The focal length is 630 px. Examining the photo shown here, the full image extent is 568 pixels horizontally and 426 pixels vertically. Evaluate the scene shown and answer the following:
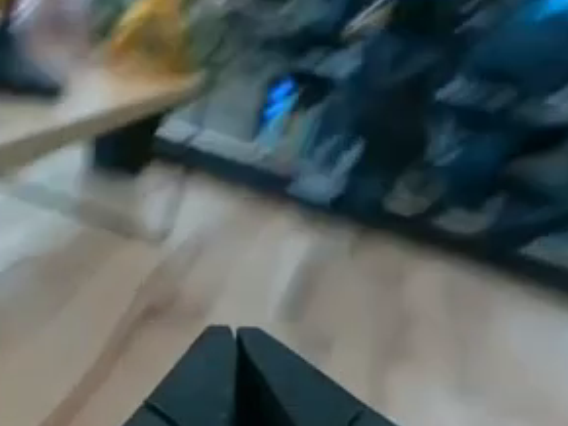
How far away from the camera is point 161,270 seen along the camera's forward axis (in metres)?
0.451

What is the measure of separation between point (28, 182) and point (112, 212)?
0.265 feet

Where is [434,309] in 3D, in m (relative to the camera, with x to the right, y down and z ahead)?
(0.116, 0.077, 0.525)

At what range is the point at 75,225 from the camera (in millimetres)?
476

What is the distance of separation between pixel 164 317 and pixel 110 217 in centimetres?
13.9

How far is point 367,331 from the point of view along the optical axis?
460 mm

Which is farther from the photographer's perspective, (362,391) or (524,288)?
(524,288)

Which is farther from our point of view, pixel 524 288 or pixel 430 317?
pixel 524 288

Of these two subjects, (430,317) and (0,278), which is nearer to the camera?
(0,278)

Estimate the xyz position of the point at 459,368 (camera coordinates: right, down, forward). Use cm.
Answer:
(11.7, 10.7, 45.2)

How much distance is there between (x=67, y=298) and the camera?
1.257ft

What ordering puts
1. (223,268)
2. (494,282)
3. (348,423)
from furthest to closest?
(494,282)
(223,268)
(348,423)

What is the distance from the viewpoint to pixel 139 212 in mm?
533

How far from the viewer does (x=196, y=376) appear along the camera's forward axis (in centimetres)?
8.2

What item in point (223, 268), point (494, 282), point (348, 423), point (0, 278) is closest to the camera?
point (348, 423)

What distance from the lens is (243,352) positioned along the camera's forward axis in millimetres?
93

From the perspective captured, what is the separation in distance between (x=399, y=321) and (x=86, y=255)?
0.777 feet

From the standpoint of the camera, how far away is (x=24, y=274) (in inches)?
15.41

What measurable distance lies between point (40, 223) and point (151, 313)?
0.133 metres

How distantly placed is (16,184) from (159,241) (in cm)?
13.7

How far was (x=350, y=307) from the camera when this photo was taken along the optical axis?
0.486 meters

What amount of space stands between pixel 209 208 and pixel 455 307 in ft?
0.745

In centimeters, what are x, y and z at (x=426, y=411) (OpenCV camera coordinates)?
(8.4, 11.9, 39.3)
